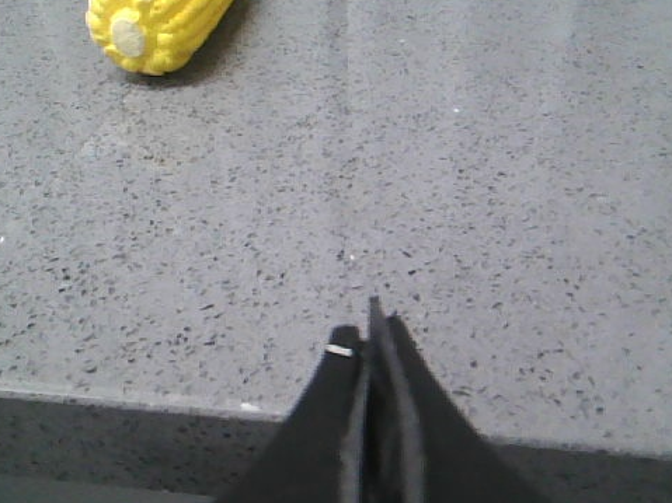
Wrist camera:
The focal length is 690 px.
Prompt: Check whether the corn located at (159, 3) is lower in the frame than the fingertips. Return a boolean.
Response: False.

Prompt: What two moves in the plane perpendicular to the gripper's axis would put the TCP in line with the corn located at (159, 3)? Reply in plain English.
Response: To center the corn located at (159, 3) on the tool axis, the gripper moves 9.1 cm to the left and 4.0 cm up.

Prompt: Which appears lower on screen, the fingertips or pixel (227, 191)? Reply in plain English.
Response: The fingertips are lower in the camera image.

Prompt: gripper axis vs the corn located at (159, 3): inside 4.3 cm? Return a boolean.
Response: False

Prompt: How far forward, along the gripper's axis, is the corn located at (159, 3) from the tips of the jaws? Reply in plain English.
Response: Projected onto the approach axis, the distance from the fingertips to the corn located at (159, 3) comes to 21.0 cm.

